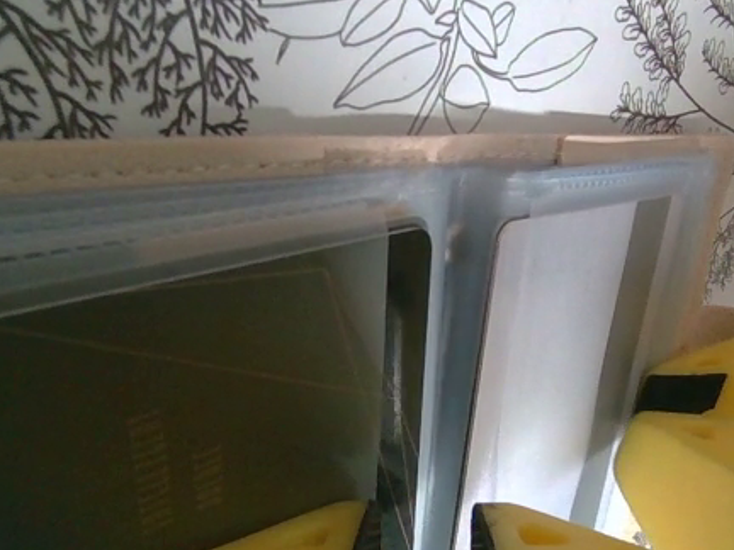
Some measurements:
The distance between the lens and the point at (145, 199) is 68 mm.
From the camera's viewpoint, the farther of the point at (327, 306) and the point at (634, 374) is the point at (634, 374).
Seen from the camera, the point at (208, 435) lies at a depth of 76 mm.
The estimated depth of the point at (585, 204) from the camera is 105 mm.
A straight line from the point at (585, 204) to the point at (634, 374) would be 48 mm long.
